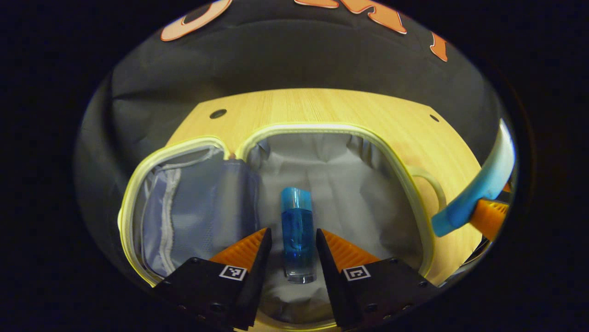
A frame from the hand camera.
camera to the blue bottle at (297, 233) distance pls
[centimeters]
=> 14.0 cm
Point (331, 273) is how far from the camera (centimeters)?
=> 7.1 cm
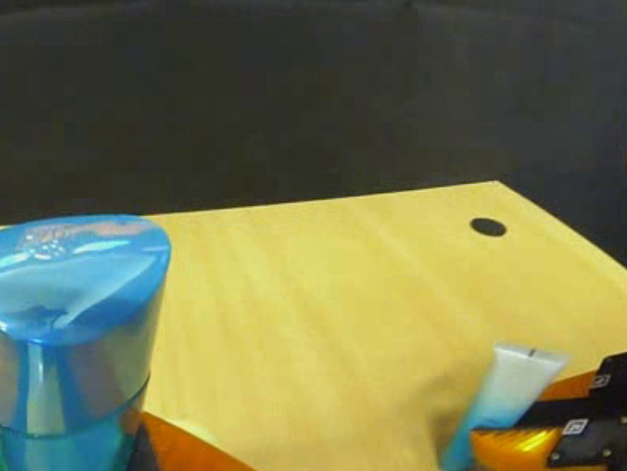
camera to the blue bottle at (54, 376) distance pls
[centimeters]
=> 7.4 cm
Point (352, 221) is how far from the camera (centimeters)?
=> 70.2 cm
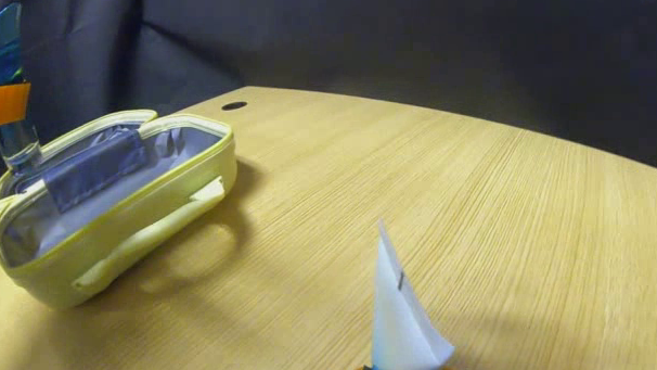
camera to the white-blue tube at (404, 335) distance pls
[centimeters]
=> 10.9 cm
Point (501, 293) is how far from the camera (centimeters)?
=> 21.8 cm
